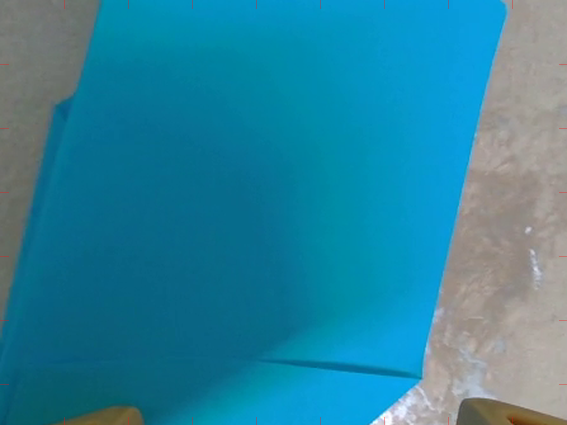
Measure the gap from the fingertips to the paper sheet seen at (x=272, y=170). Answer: 5.1 cm.
